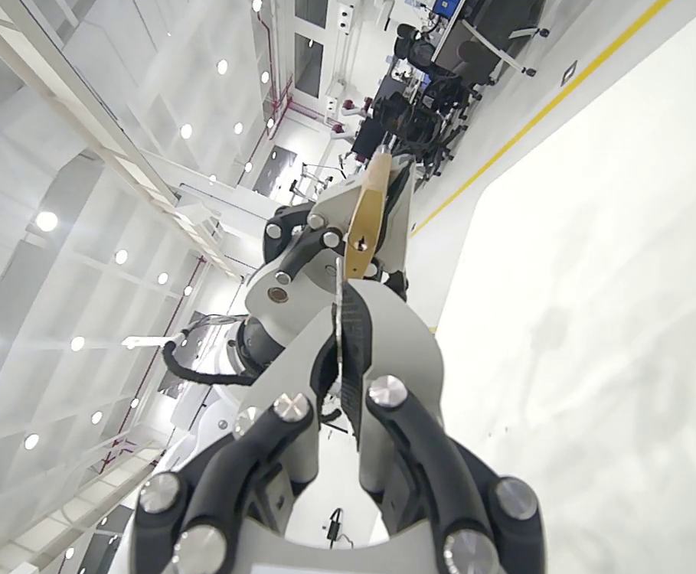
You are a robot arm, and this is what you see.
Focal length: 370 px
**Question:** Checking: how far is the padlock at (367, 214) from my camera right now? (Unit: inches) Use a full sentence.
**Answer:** Measured from the camera, the padlock at (367, 214) is 7.9 in away.

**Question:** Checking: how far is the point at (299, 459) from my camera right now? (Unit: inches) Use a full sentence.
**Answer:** Measured from the camera, the point at (299, 459) is 3.7 in away.

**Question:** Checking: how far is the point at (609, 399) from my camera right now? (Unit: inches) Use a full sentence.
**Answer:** Measured from the camera, the point at (609, 399) is 10.9 in away.

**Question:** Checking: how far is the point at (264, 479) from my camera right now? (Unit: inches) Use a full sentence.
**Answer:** Measured from the camera, the point at (264, 479) is 3.3 in away.

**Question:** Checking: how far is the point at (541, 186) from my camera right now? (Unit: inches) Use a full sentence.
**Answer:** Measured from the camera, the point at (541, 186) is 20.0 in away.

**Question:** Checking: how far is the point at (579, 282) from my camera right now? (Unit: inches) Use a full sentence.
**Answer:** Measured from the camera, the point at (579, 282) is 14.1 in away.

